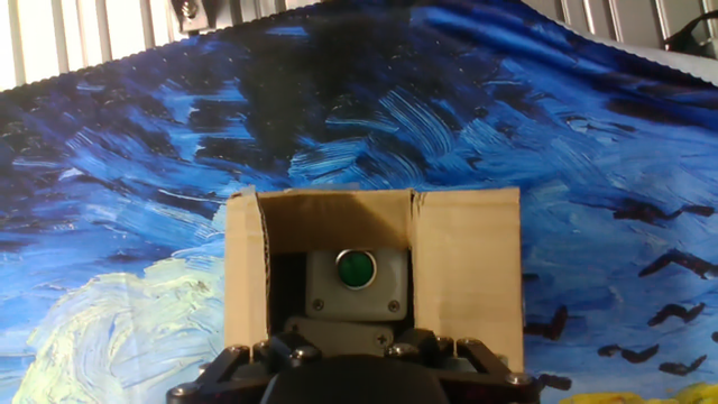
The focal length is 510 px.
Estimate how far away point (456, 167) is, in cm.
42.6
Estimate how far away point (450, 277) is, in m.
0.279
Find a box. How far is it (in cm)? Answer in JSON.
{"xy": [454, 228], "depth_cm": 28.1}
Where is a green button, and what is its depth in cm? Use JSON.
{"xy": [355, 263], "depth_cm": 32.7}
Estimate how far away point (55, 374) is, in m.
0.425
